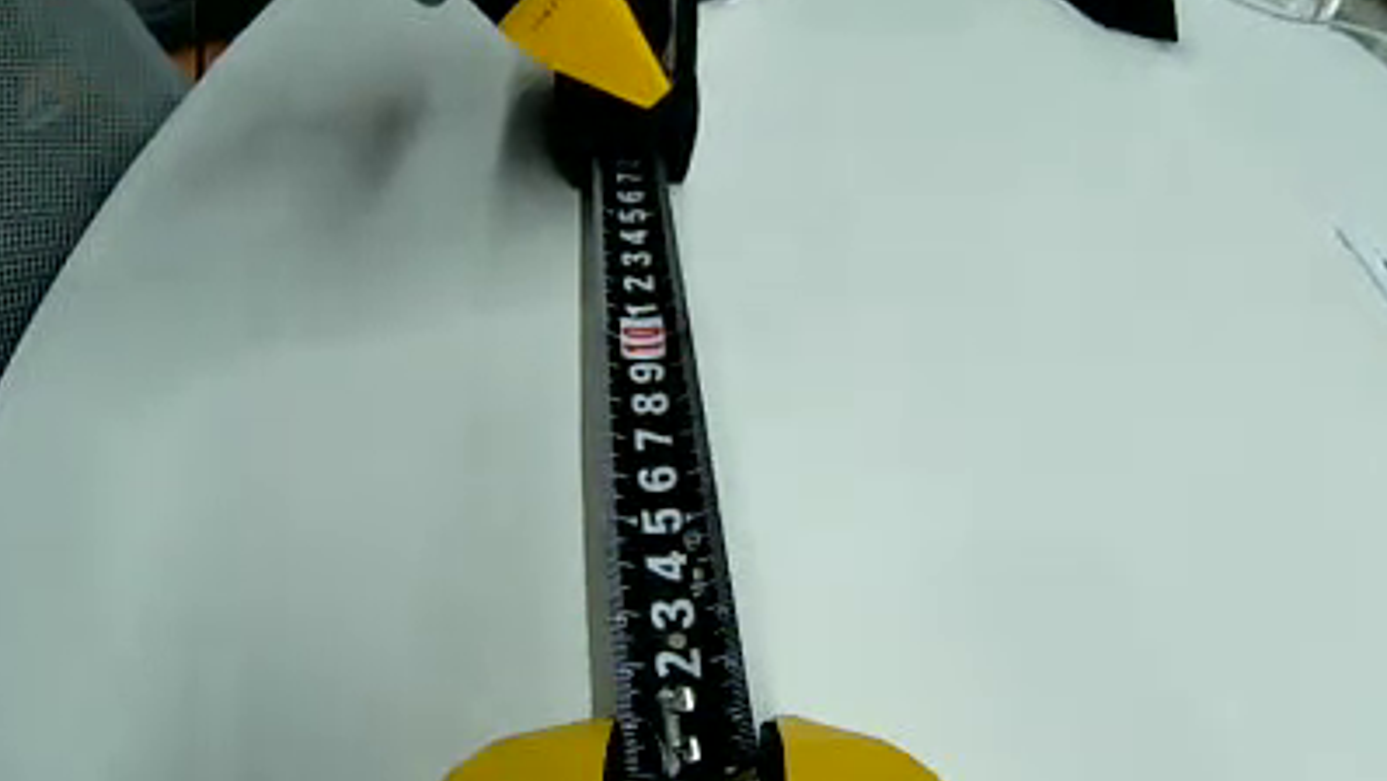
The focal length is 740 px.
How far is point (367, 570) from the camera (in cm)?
14.7
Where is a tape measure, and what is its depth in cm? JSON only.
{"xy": [674, 639], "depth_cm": 12.0}
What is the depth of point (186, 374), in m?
0.180
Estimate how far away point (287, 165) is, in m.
0.250
